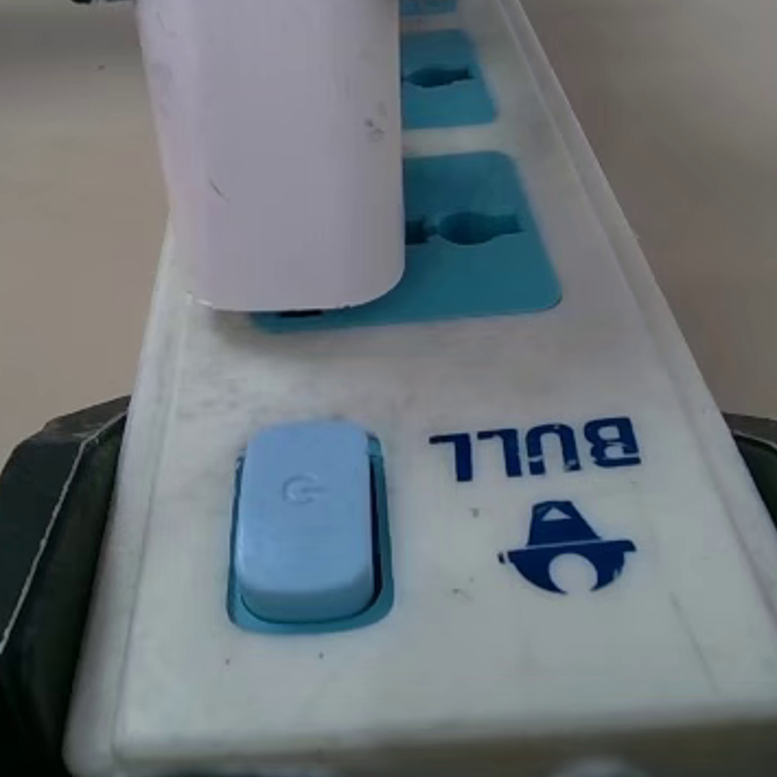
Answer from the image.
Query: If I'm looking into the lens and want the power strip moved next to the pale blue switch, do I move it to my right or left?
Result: right
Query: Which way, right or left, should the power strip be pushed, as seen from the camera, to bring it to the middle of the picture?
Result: left
